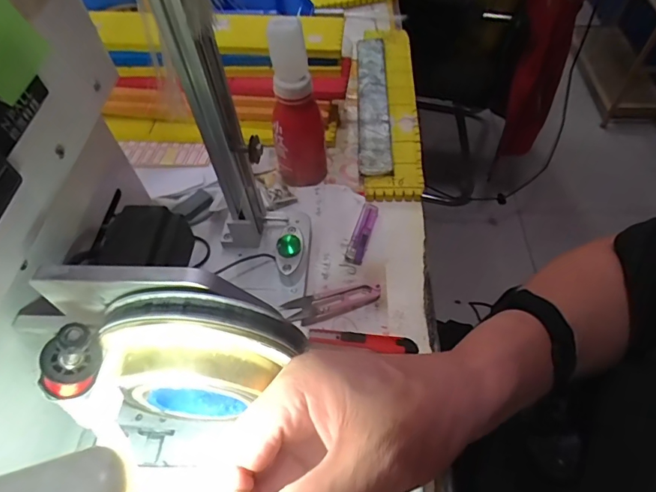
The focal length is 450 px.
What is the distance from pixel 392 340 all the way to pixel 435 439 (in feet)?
0.74

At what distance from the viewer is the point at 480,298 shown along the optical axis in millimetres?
1498

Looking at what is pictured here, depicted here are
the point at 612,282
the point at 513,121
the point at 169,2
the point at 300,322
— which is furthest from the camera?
the point at 513,121

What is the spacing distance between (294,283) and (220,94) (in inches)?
7.35

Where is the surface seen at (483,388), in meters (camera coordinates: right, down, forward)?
(0.080, 0.073, 0.229)

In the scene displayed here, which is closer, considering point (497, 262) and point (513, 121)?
point (513, 121)

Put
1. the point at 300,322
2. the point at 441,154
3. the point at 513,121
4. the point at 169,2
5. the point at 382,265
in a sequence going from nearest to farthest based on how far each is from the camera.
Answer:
the point at 169,2
the point at 300,322
the point at 382,265
the point at 513,121
the point at 441,154

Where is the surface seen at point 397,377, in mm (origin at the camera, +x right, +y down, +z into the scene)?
(34, 63, 215)

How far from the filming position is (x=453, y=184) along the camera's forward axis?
4.824 feet

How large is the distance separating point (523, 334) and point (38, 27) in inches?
14.17

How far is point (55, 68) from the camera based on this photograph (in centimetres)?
29.8

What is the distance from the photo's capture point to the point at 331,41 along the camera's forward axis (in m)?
0.57

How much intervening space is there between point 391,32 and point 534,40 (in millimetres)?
422

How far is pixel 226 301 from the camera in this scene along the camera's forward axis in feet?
0.78

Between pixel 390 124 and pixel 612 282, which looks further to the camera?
pixel 390 124

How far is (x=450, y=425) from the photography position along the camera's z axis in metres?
0.21

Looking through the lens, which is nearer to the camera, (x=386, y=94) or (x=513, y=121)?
(x=386, y=94)

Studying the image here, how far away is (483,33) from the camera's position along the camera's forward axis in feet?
3.18

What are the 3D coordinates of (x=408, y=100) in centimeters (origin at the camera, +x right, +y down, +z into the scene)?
(11.1, -20.0, 61.5)

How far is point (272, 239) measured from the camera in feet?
1.59

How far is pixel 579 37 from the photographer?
1.81m

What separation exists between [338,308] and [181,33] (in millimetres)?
270

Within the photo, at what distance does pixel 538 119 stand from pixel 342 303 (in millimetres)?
1180
